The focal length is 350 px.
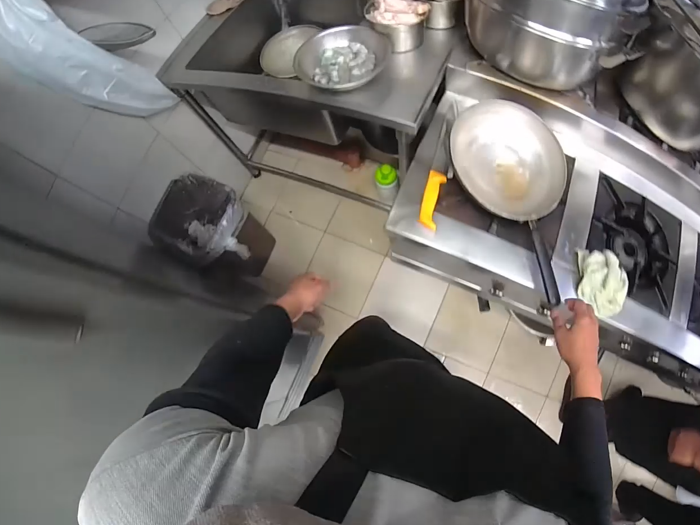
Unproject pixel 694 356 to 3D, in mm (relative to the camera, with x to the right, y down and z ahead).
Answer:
(936, 234, 562)

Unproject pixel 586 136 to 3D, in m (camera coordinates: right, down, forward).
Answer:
(0.616, -0.358, 0.727)

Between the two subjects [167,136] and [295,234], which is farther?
[295,234]

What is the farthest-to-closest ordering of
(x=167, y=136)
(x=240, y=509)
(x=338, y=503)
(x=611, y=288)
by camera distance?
(x=167, y=136) → (x=611, y=288) → (x=338, y=503) → (x=240, y=509)

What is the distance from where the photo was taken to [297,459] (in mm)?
175

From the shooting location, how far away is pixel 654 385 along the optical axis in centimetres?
106.4

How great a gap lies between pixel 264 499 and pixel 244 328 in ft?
1.08

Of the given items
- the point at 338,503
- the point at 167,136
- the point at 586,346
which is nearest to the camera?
the point at 338,503

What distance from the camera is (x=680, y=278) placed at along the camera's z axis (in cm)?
59.5

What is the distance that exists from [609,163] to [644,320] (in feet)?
1.38

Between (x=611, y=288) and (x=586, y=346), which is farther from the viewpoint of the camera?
(x=611, y=288)

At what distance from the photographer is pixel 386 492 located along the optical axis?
17.5 cm

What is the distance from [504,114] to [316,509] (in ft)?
2.61

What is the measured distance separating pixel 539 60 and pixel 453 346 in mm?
1137

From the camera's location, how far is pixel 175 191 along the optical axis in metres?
1.23

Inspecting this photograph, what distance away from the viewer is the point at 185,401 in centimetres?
22.9

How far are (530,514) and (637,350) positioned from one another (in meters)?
0.86

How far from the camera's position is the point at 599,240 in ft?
2.20

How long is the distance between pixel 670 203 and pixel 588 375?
2.167ft

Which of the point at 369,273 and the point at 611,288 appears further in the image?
the point at 369,273

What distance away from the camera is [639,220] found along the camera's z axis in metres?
0.68

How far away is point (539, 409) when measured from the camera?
1.20 m

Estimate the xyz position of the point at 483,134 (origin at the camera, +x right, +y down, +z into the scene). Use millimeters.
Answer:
(286, -291, 691)
